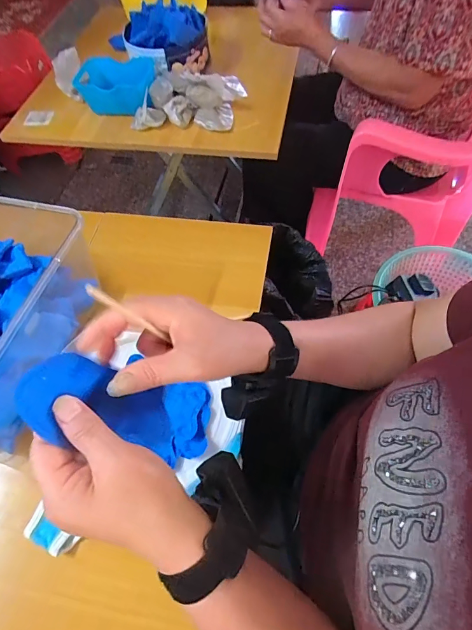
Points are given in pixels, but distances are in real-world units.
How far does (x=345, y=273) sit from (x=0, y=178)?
4.280ft

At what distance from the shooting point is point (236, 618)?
9.87 inches

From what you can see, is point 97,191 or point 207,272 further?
point 97,191

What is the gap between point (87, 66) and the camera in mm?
756

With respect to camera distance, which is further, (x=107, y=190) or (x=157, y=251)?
(x=107, y=190)

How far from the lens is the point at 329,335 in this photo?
37.0cm

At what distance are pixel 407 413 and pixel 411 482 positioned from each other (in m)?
0.048

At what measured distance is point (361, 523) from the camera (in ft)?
0.908

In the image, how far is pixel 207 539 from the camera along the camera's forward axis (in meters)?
0.250

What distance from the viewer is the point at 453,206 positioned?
2.782ft

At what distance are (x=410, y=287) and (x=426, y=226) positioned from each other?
11.49 inches

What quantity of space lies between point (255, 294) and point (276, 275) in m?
0.327

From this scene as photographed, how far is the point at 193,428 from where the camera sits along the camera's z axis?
43.3 centimetres

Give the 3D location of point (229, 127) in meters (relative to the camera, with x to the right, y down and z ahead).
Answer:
(-0.013, -0.363, 0.712)

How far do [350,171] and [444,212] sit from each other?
0.275 m

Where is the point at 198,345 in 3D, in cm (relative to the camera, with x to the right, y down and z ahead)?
(-3.0, 2.4, 29.1)

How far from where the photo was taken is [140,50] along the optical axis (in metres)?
0.745

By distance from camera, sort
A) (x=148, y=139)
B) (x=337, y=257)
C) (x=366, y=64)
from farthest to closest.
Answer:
1. (x=337, y=257)
2. (x=148, y=139)
3. (x=366, y=64)

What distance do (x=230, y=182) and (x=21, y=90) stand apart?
0.725 meters

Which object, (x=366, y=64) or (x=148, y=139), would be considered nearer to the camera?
(x=366, y=64)

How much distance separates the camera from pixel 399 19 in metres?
0.615

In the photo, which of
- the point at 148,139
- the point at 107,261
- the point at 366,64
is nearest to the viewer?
the point at 107,261

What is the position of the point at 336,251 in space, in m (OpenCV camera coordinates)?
(0.309, -0.194, 1.126)
